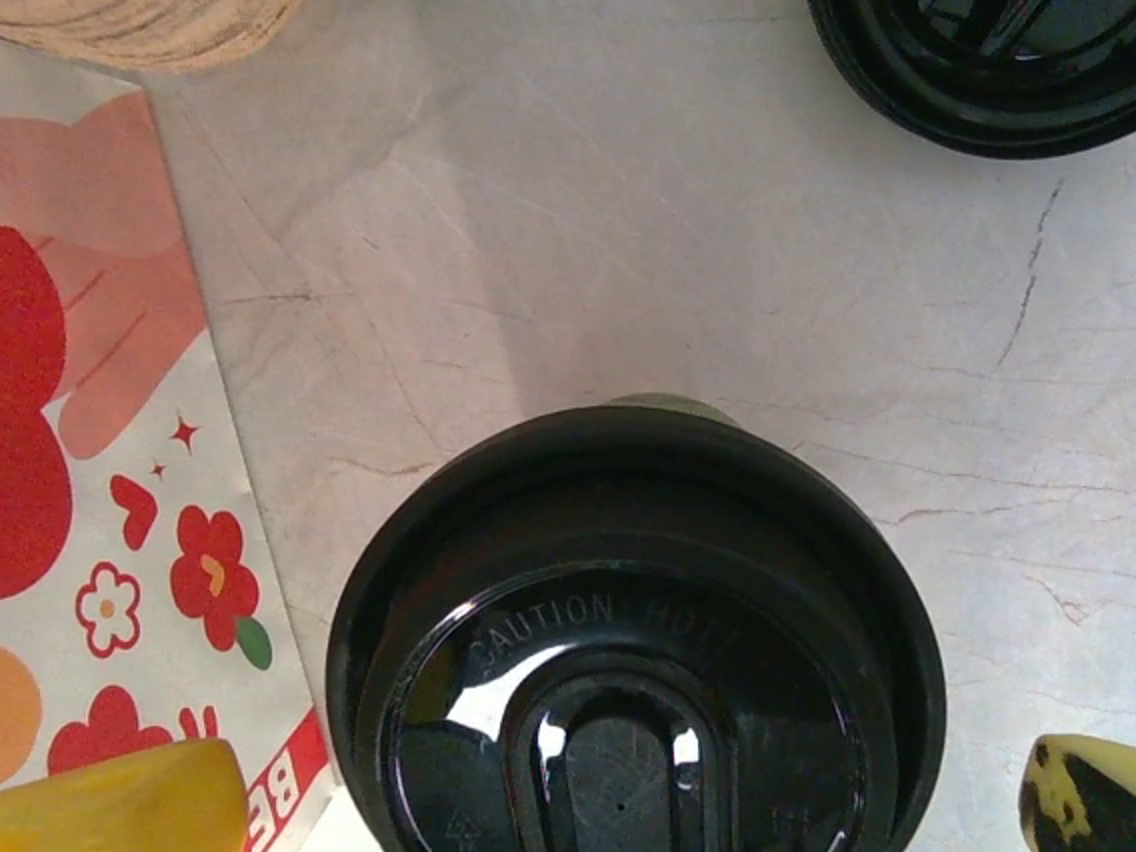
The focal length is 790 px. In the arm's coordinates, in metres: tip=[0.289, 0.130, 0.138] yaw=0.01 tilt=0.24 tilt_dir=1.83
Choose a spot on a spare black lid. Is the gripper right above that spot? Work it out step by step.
Spare black lid: pixel (1029, 61)
Going straight down, the gripper lands at: (633, 757)
Error right in the picture ~ 0.077 m
Error up in the picture ~ 0.102 m
Picture right, in the arm's axes = (cos(yaw), sin(yaw)) = (cos(0.01), sin(0.01)) = (1.000, 0.010)
Picture up, in the arm's axes = (-sin(yaw), cos(yaw)) = (-0.010, 1.000)
Move = error right * picture right + error up * picture up = 0.077 * (1.000, 0.010) + 0.102 * (-0.010, 1.000) = (0.076, 0.103) m
Target = tip + move = (0.289, 0.130) + (0.076, 0.103) = (0.365, 0.233) m
Length of the move = sqrt(0.076**2 + 0.103**2) = 0.128 m
Lined up (within 0.02 m)? 0.128 >= 0.02, so no
